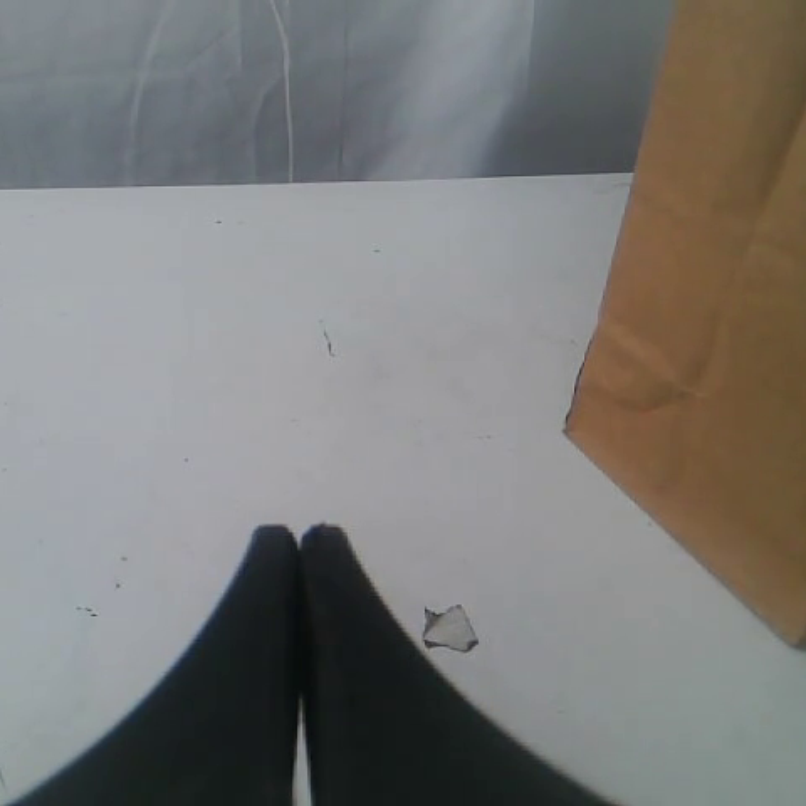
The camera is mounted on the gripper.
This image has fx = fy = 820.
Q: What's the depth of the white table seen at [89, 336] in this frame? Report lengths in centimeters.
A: Depth: 49.9 centimeters.
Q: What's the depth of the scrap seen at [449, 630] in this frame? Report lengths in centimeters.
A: Depth: 31.9 centimeters.
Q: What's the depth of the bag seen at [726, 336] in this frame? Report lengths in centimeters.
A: Depth: 31.3 centimeters.
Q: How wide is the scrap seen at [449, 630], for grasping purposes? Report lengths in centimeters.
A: Somewhere near 1.9 centimeters.
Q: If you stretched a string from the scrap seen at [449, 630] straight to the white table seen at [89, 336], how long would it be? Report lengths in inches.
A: About 11.1 inches apart.
